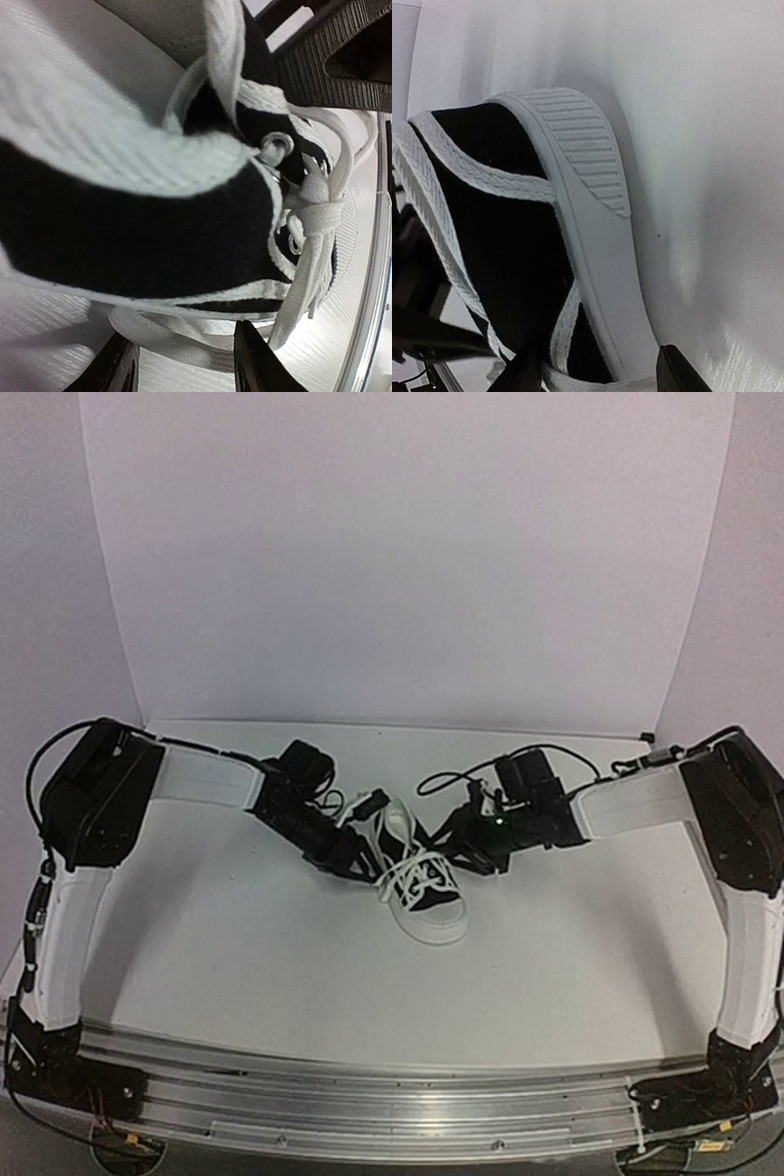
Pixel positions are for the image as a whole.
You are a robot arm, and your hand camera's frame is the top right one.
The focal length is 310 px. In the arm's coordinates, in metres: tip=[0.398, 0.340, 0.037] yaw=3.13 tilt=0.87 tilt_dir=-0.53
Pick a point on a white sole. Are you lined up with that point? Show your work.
White sole: pixel (598, 248)
Where the gripper would land if it went straight down: (621, 349)
Gap right in the picture ≈ -0.013 m
Gap up in the picture ≈ 0.036 m
Picture right, in the arm's axes = (cos(yaw), sin(yaw)) = (cos(3.13), sin(3.13)) = (-1.000, 0.012)
Picture up, in the arm's axes = (-sin(yaw), cos(yaw)) = (-0.012, -1.000)
Move = gap right × picture right + gap up × picture up = -0.013 × (-1.000, 0.012) + 0.036 × (-0.012, -1.000) = (0.013, -0.036) m
Target = tip + move = (0.398, 0.340) + (0.013, -0.036) = (0.411, 0.304) m
Length of the move = √(0.013² + (-0.036)²) = 0.038 m
Lined up (within 0.02 m)? 0.038 ≥ 0.02, so no
